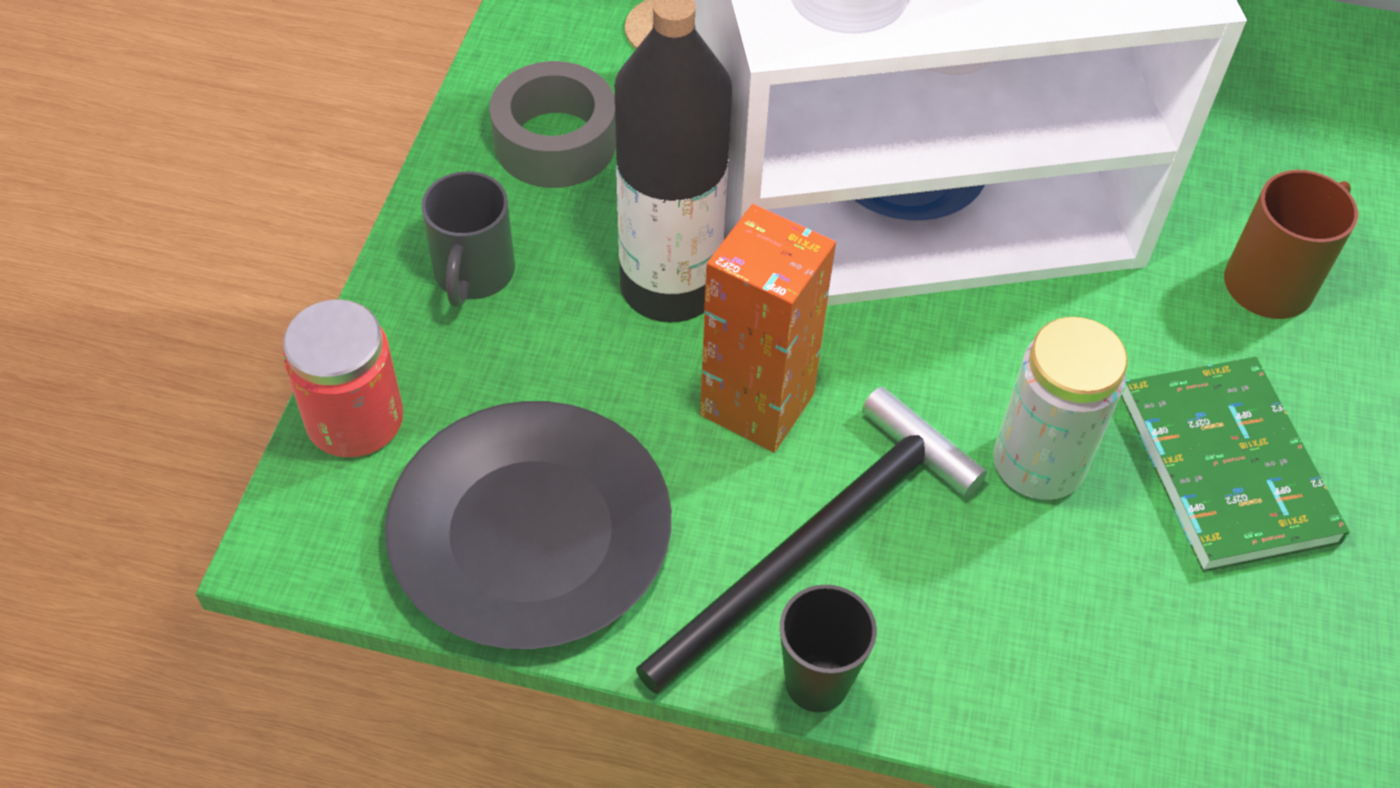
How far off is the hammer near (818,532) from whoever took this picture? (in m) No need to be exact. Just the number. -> 1.2
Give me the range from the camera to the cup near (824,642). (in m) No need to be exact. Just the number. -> 1.1
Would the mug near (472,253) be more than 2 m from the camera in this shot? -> nope
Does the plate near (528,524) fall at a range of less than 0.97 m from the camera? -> nope
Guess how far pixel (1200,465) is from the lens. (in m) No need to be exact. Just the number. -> 1.2
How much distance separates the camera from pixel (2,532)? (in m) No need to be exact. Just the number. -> 2.1
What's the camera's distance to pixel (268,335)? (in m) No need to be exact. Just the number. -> 2.3
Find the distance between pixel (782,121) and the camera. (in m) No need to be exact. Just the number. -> 1.3
